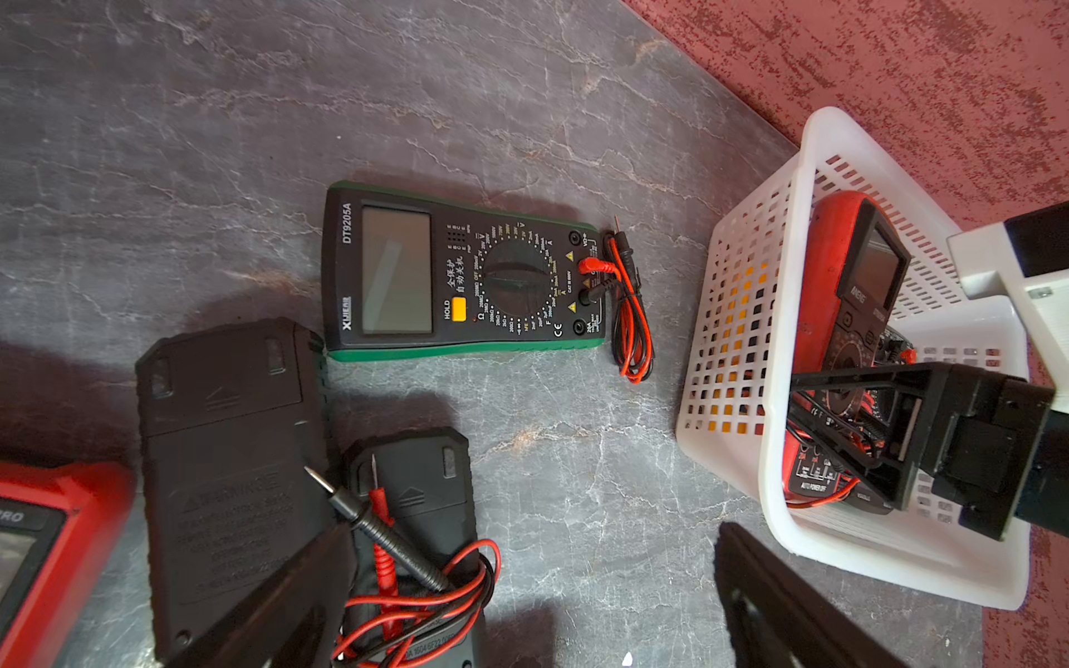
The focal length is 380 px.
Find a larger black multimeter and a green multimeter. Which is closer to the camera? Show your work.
Larger black multimeter: at (226, 462), depth ≈ 14.6 cm
Green multimeter: at (462, 271), depth ≈ 21.2 cm
Depths: 14.6 < 21.2
Answer: larger black multimeter
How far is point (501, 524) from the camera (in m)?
0.235
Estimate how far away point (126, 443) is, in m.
0.168
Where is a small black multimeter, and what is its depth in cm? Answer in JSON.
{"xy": [416, 497], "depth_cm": 18.4}
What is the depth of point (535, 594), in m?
0.241
